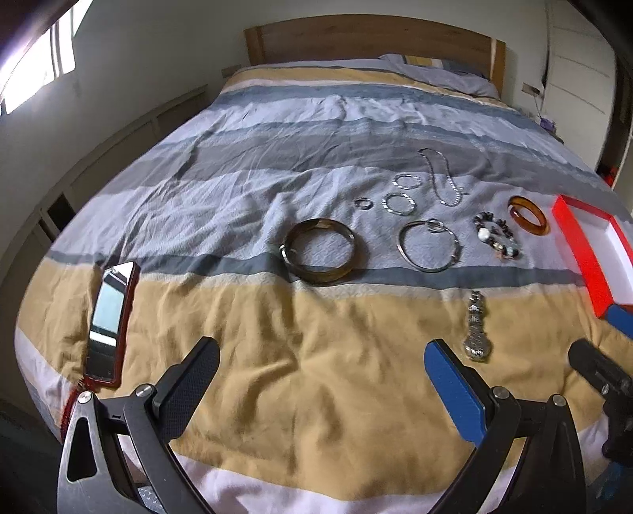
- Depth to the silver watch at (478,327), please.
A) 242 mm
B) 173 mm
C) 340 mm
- B)
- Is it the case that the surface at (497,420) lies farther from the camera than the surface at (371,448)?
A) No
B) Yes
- A)
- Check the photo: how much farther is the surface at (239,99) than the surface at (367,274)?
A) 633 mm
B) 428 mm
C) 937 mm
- A)
